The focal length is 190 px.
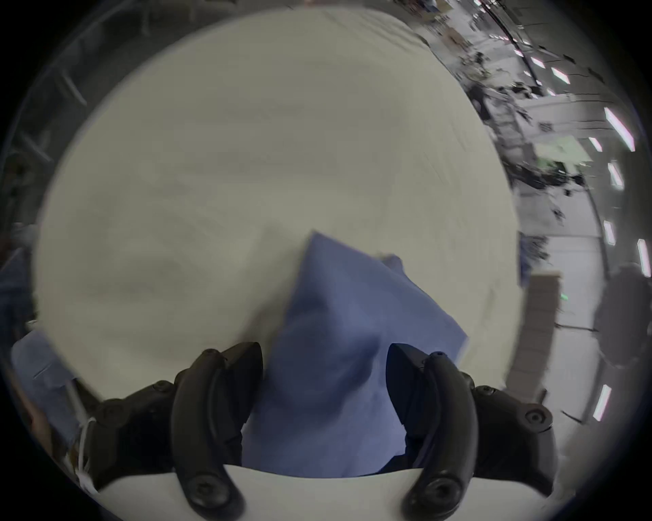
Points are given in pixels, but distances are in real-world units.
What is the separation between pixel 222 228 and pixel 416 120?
0.956ft

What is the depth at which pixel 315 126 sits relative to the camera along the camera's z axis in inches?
5.53

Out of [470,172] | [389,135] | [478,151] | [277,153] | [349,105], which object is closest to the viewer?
[277,153]

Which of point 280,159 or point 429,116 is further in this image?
point 429,116

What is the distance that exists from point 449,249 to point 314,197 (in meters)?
0.206

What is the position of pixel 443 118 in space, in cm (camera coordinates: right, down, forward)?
(23.3, -28.5, 26.6)

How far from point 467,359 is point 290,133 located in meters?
0.459

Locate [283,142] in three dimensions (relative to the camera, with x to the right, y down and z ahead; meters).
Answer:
(-0.034, -0.095, 0.134)

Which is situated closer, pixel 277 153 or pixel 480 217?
pixel 277 153

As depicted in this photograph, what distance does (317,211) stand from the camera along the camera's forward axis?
147 millimetres

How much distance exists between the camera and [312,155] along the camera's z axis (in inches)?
5.66

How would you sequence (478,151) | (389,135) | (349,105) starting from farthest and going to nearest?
(478,151) → (389,135) → (349,105)

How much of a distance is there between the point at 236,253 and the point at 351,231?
0.092 metres

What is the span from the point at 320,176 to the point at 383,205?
68mm

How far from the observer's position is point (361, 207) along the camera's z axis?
6.37 inches

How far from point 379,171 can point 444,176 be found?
0.149 m

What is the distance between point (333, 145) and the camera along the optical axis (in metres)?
0.149

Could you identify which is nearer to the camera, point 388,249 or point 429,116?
point 388,249

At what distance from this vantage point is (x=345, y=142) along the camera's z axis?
15.5 cm

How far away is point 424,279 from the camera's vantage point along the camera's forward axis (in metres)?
0.204

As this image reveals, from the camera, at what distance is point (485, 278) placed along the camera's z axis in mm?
320

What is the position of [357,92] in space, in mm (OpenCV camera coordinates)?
(36, -195, 164)

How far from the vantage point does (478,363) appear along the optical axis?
1.038 ft
